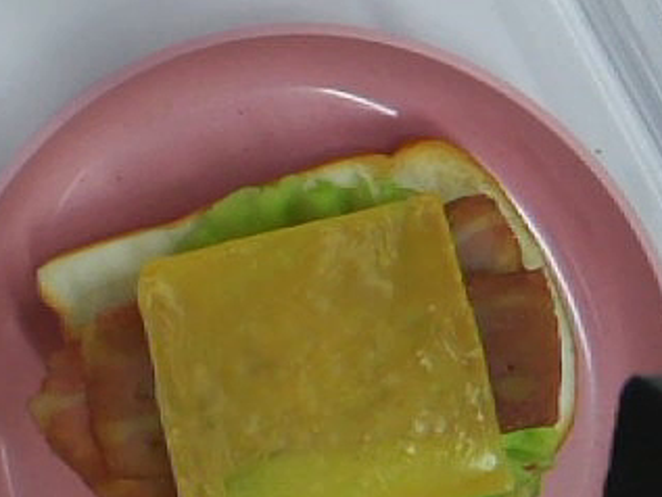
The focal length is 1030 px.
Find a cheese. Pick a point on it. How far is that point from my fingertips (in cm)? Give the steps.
Where the fingertips would meet: at (202, 456), depth ≈ 12.1 cm
Cheese: at (324, 399), depth ≈ 26.7 cm
Forward = object depth − fingertip depth = 26.7 − 12.1 = 14.6 cm
Right of the fingertips ≈ 3.2 cm
Down from the fingertips ≈ 2.4 cm
Distance = √(forward² + right² + down²) = √(14.6² + 3.2² + 2.4²) = 15.1 cm
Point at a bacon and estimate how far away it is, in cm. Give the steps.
Pixel: (510, 303)
Edge pixels: (504, 274), (540, 424)
Size in pixels = √((540 − 504)² + (424 − 274)²) = 154 px
Actual size ≈ 4.1 cm
Depth = focal length × actual size ÷ size in pixels = 1030 × 4.1 ÷ 154 = 27.4 cm
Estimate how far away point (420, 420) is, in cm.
26.9
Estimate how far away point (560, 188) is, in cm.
29.7
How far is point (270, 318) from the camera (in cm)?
26.6
